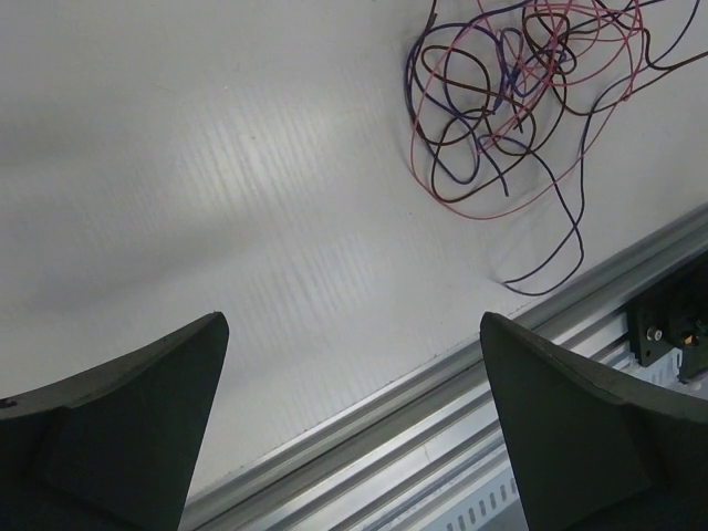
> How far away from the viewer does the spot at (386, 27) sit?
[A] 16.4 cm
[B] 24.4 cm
B
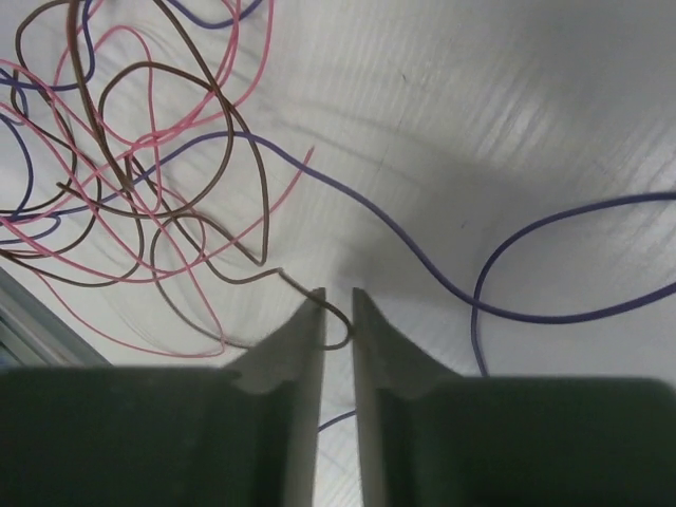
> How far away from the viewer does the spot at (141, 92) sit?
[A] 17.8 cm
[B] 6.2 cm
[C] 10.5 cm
A
